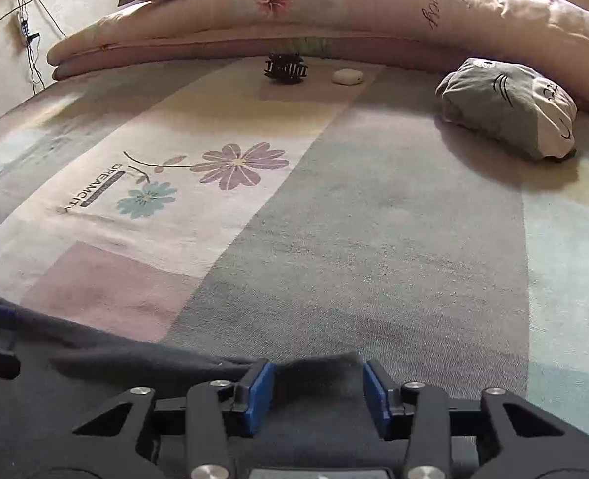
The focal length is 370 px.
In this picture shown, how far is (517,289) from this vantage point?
0.24 meters

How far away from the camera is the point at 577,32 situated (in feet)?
1.55

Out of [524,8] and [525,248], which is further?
[524,8]

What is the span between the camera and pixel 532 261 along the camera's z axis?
0.26 metres

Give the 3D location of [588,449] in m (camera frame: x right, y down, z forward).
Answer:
(0.057, 0.039, 0.044)

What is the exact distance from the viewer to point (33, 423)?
0.17 metres

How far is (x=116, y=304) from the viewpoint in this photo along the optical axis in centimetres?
26.3

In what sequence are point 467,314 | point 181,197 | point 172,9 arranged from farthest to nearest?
point 172,9
point 181,197
point 467,314

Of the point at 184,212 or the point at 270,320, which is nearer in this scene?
the point at 270,320

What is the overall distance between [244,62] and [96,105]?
339mm

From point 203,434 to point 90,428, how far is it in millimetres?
28

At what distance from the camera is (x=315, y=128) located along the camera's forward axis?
0.46 meters

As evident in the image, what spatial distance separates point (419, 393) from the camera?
89 millimetres

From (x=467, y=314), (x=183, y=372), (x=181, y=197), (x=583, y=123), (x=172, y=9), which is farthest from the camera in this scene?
(x=172, y=9)

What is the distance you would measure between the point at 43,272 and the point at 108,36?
962 mm

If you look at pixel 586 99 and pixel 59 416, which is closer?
pixel 59 416

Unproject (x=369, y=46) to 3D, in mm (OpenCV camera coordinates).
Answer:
(145, -402, 670)

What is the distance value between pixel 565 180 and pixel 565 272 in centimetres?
18.1

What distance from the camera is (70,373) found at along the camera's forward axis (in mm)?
199

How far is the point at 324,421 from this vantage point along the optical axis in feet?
0.57

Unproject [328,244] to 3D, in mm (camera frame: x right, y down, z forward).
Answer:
(27, 4, 292)

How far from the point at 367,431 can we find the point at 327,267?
0.13m

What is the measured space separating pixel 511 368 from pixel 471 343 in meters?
0.03
